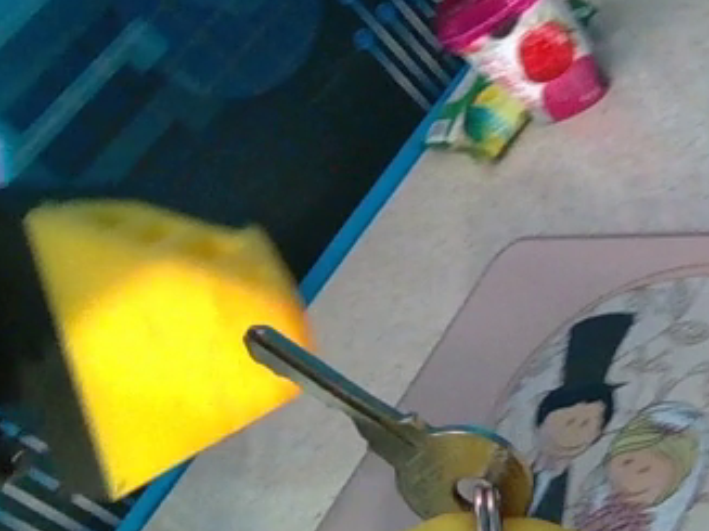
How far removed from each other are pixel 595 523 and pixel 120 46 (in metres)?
0.601

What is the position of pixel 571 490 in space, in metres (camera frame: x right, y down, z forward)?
(0.063, 0.066, 0.241)

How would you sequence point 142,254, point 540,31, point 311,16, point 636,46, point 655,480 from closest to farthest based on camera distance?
point 142,254
point 655,480
point 540,31
point 636,46
point 311,16

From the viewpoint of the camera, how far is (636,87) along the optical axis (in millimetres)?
552

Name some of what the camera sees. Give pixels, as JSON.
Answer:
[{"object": "key", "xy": [356, 402]}]

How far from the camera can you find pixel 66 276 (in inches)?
6.36

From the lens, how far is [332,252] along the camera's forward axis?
78.0 cm

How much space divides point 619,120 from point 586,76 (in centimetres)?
4.5

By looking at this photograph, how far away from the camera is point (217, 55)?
2.453 ft

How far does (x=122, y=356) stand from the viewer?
15.9cm

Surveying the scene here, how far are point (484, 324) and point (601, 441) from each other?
95 millimetres

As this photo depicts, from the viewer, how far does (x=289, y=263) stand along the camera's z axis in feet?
2.581

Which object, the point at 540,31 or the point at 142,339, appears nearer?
the point at 142,339

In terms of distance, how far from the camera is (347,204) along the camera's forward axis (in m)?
0.810

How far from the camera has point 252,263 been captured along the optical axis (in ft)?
0.495

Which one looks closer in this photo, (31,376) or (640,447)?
(31,376)

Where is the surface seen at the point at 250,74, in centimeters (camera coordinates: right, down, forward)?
(-8.9, -16.7, 76.1)

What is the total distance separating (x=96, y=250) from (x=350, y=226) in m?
0.634
